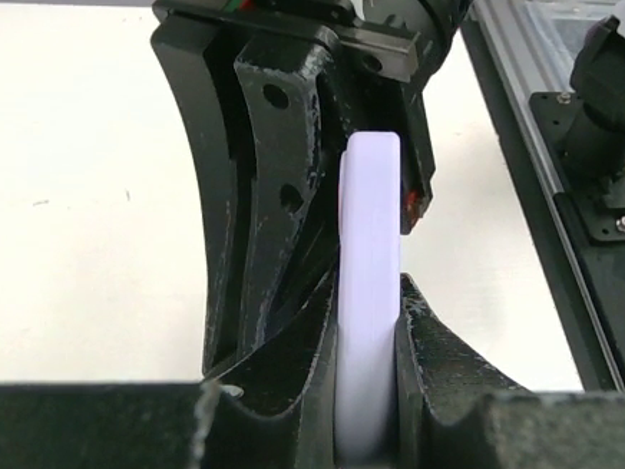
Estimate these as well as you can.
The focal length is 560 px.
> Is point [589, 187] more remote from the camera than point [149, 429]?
Yes.
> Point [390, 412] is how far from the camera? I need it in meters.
0.102 m.
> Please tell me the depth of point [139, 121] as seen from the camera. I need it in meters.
0.542 m.
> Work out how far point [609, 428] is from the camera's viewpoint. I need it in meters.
0.031 m.
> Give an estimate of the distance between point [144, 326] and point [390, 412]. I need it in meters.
0.345 m.
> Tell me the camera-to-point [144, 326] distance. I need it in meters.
0.418 m.
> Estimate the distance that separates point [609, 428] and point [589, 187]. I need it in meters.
0.531 m.
